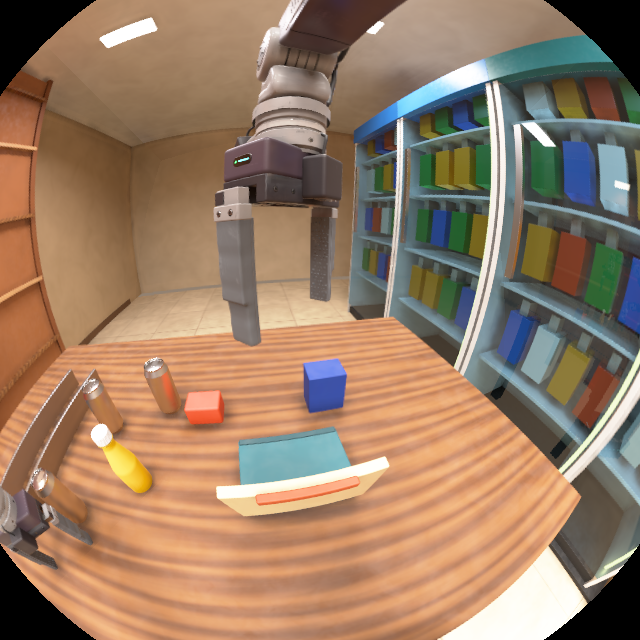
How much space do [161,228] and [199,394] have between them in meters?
4.41

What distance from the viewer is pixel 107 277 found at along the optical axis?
8.405 ft

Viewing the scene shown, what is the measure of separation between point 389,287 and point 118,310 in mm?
4029

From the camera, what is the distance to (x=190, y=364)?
62.8cm

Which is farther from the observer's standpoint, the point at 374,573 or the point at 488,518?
the point at 488,518

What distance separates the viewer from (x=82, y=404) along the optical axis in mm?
363

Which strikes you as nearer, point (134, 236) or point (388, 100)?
point (388, 100)

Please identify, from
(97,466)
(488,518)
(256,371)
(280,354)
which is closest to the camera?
(488,518)

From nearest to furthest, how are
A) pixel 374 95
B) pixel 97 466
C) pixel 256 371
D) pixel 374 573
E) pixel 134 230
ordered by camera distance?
pixel 374 573 < pixel 97 466 < pixel 256 371 < pixel 374 95 < pixel 134 230

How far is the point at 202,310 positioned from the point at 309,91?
11.067 feet

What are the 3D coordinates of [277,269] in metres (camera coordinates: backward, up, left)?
(-4.409, 0.971, 0.817)

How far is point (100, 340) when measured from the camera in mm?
2128

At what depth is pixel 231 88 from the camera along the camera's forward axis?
1708mm

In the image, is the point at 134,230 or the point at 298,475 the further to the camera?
the point at 134,230

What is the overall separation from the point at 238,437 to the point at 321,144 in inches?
19.41

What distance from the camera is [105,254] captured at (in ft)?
8.07

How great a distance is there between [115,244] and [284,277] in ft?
10.73

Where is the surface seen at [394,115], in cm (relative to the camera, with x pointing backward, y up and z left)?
(-139.8, 174.1, -63.4)

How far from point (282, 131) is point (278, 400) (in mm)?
517

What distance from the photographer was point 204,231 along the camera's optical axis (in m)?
3.72

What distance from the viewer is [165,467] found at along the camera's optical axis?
31.9cm

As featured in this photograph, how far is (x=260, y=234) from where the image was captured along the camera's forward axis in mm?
4041

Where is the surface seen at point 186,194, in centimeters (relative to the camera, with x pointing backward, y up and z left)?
(-333.1, 224.9, 239.2)
